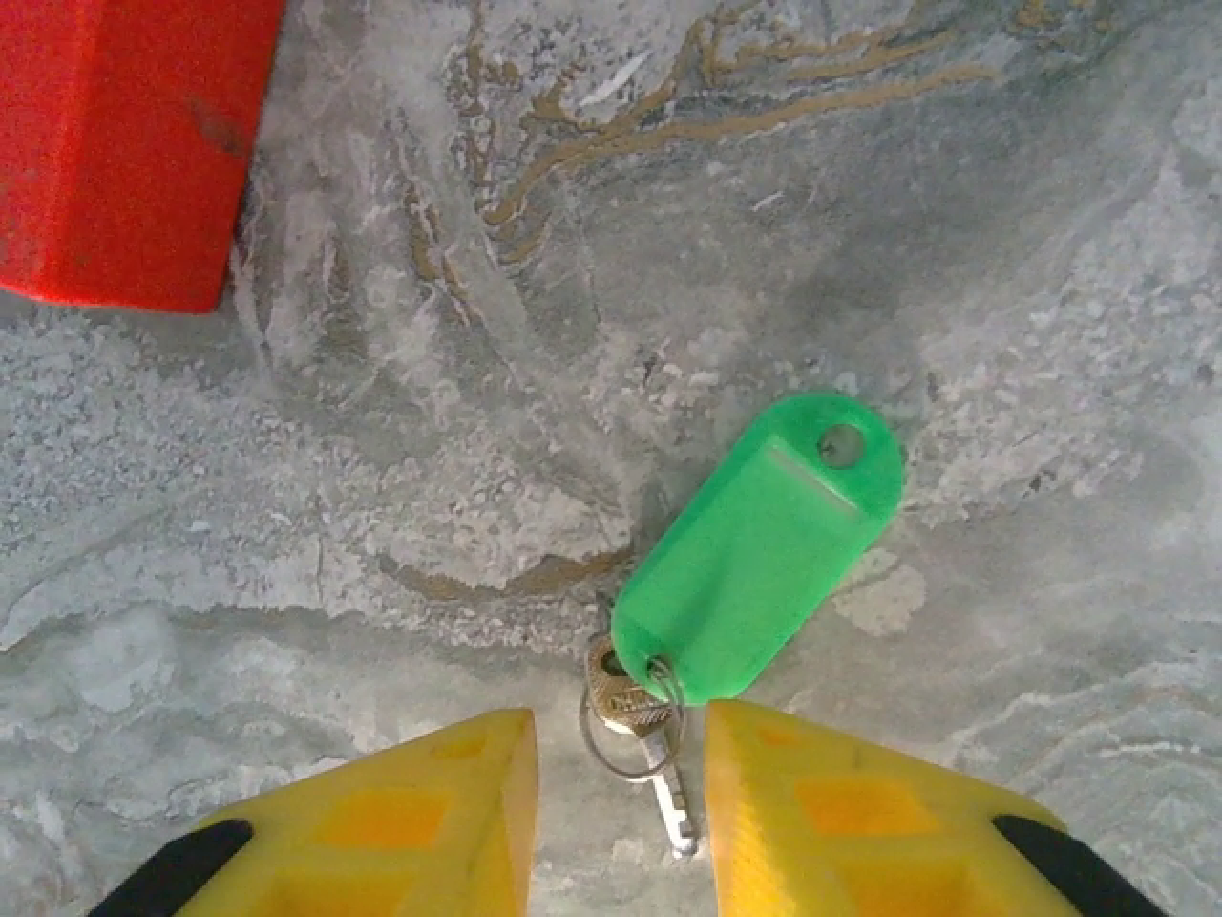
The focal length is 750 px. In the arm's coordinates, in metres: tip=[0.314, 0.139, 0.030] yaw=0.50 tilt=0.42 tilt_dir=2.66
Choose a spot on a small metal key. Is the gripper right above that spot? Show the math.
Small metal key: pixel (636, 703)
Where the gripper would land: (643, 700)
Error right in the picture ≈ -0.002 m
Error up in the picture ≈ -0.002 m
Picture right, in the arm's axes = (cos(yaw), sin(yaw)) = (cos(0.50), sin(0.50)) = (0.878, 0.479)
Picture up, in the arm's axes = (-sin(yaw), cos(yaw)) = (-0.479, 0.878)
Move = error right × picture right + error up × picture up = -0.002 × (0.878, 0.479) + (-0.002) × (-0.479, 0.878) = (-0.001, -0.003) m
Target = tip + move = (0.314, 0.139) + (-0.001, -0.003) = (0.313, 0.136) m
Distance to move = √((-0.001)² + (-0.003)²) = 0.003 m
Lined up (within 0.02 m)? 0.003 < 0.02, so yes
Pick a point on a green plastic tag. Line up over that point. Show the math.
Green plastic tag: pixel (764, 545)
Where the gripper would land: (643, 700)
Error right in the picture ≈ 0.017 m
Error up in the picture ≈ 0.023 m
Picture right, in the arm's axes = (cos(yaw), sin(yaw)) = (cos(0.50), sin(0.50)) = (0.878, 0.479)
Picture up, in the arm's axes = (-sin(yaw), cos(yaw)) = (-0.479, 0.878)
Move = error right × picture right + error up × picture up = 0.017 × (0.878, 0.479) + 0.023 × (-0.479, 0.878) = (0.004, 0.028) m
Target = tip + move = (0.314, 0.139) + (0.004, 0.028) = (0.318, 0.167) m
Distance to move = √(0.004² + 0.028²) = 0.028 m
Lined up already (within 0.02 m)? 0.028 ≥ 0.02, so no
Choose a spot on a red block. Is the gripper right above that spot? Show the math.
Red block: pixel (125, 144)
Where the gripper would land: (643, 700)
Error right in the picture ≈ -0.059 m
Error up in the picture ≈ 0.076 m
Picture right, in the arm's axes = (cos(yaw), sin(yaw)) = (cos(0.50), sin(0.50)) = (0.878, 0.479)
Picture up, in the arm's axes = (-sin(yaw), cos(yaw)) = (-0.479, 0.878)
Move = error right × picture right + error up × picture up = -0.059 × (0.878, 0.479) + 0.076 × (-0.479, 0.878) = (-0.088, 0.038) m
Target = tip + move = (0.314, 0.139) + (-0.088, 0.038) = (0.226, 0.177) m
Distance to move = √((-0.088)² + 0.038²) = 0.096 m
Lined up (within 0.02 m)? 0.096 ≥ 0.02, so no
